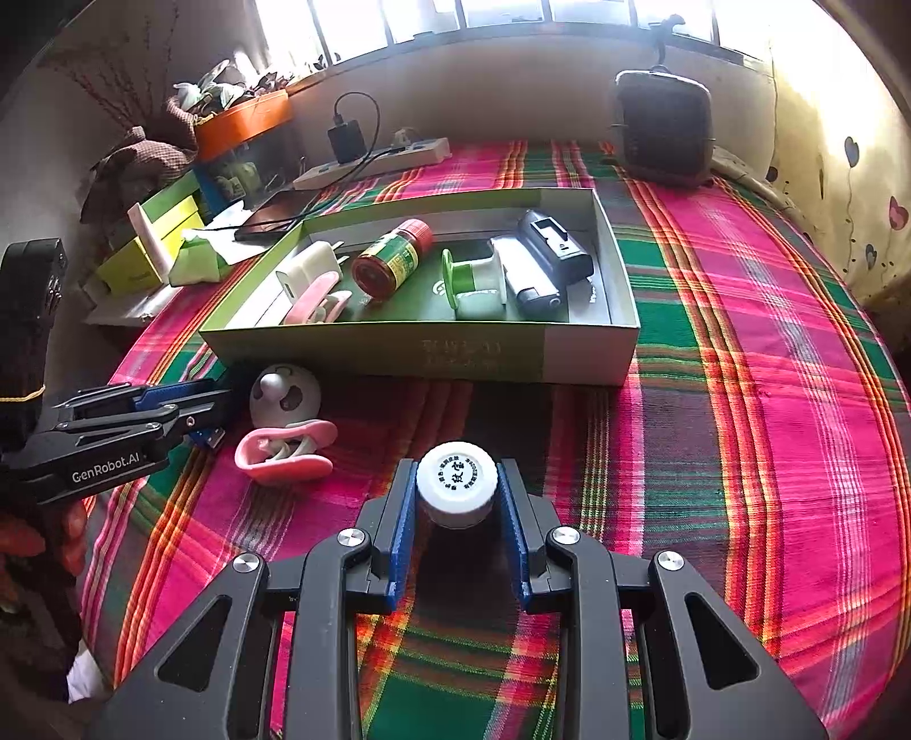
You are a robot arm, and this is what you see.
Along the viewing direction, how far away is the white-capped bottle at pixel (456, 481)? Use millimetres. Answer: It's about 109 millimetres away.
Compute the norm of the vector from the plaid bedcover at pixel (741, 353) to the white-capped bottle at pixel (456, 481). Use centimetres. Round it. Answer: It comes to 16 centimetres.
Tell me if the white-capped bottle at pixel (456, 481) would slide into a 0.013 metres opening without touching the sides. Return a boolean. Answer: False
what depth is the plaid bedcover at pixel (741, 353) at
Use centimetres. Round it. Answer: Depth: 14 centimetres.
